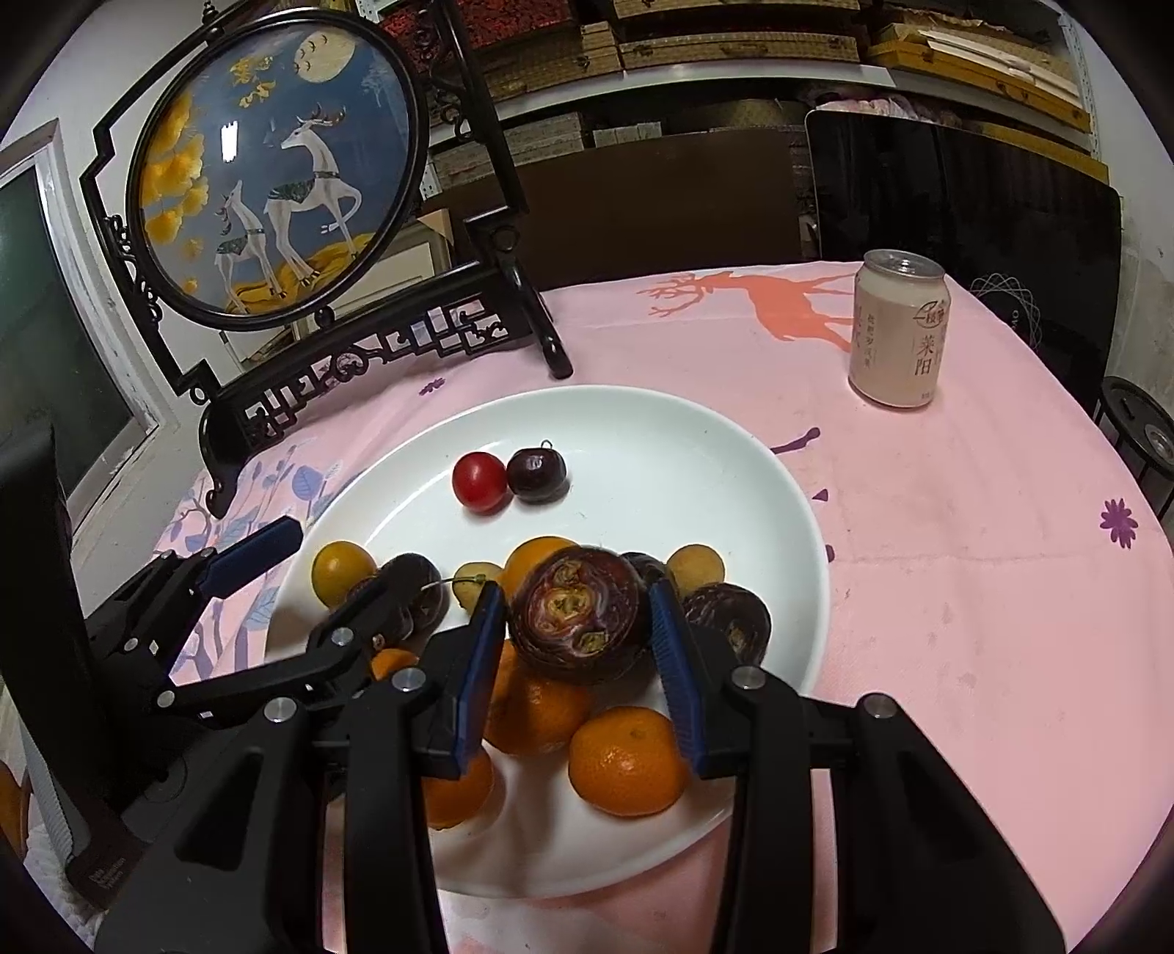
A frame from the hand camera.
Width-wise, the dark round fruit at (580, 607) comes in at 37 mm.
The depth at the can is 187 mm.
